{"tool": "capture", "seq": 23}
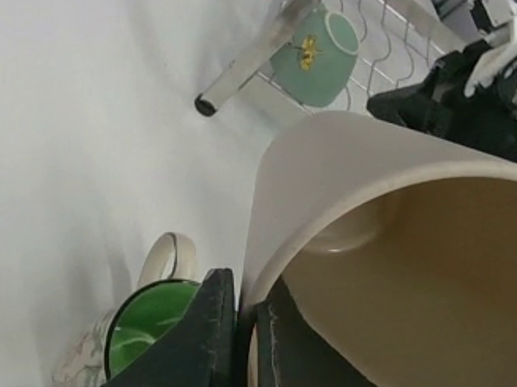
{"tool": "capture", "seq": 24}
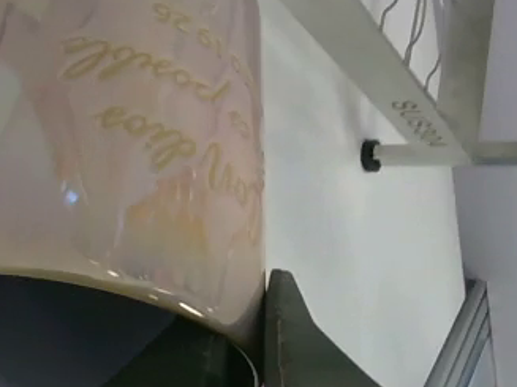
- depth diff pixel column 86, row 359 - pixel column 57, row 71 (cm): 3.6
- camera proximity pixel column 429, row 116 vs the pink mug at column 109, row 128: pink mug at column 109, row 128
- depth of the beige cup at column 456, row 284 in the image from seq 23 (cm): 18.8
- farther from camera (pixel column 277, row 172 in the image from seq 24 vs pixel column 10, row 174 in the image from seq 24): pixel column 277, row 172 in the image from seq 24
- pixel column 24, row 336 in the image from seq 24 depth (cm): 14.6
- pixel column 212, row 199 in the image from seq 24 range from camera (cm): 11.3
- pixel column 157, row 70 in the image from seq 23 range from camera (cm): 58.7
